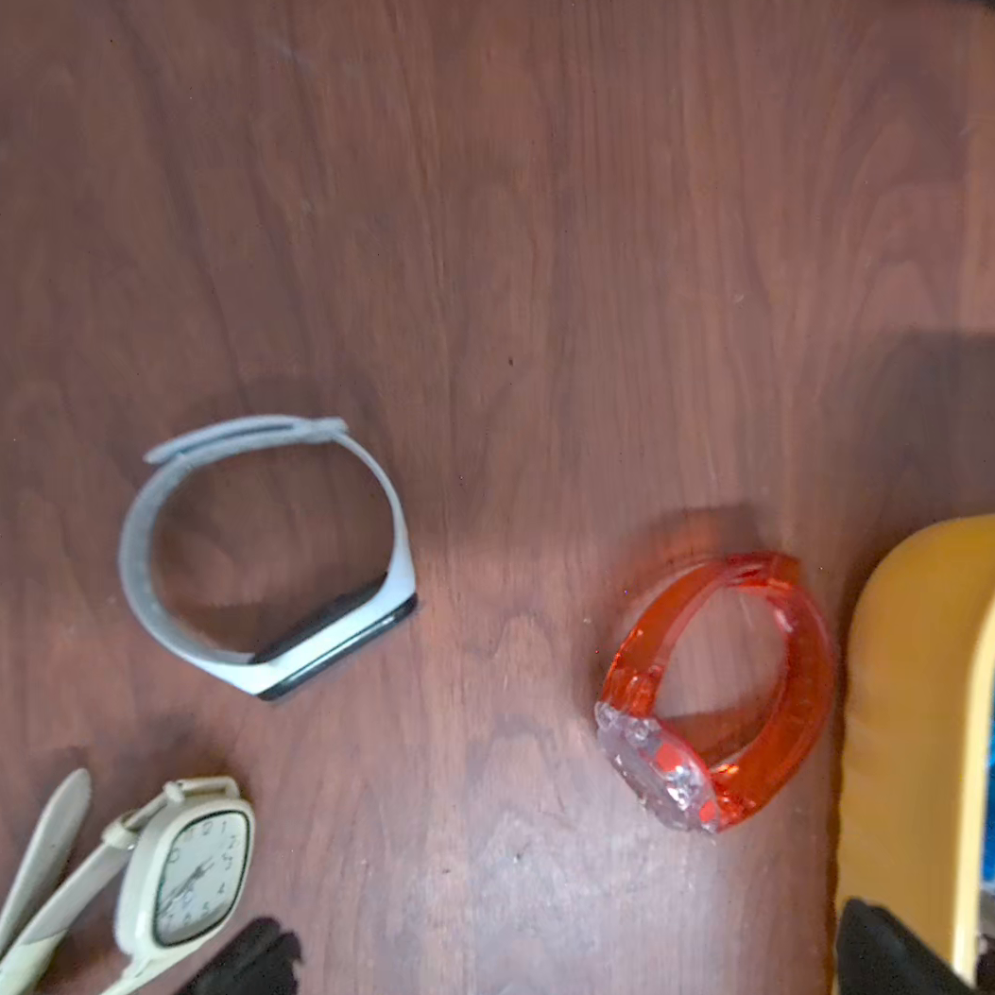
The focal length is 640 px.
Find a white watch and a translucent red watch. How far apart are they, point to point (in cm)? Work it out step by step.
White watch: at (181, 844), depth ≈ 15.0 cm
Translucent red watch: at (697, 797), depth ≈ 16.7 cm
Offset in the image plane ≈ 12.5 cm
Depth offset = 16.7 - 15.0 = 1.7 cm
Total distance = √(offset in the image plane² + depth offset²) = √(12.5² + 1.7²) = 12.6 cm
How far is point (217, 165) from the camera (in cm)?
16.2
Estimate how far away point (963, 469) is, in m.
0.217
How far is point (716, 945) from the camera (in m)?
0.212
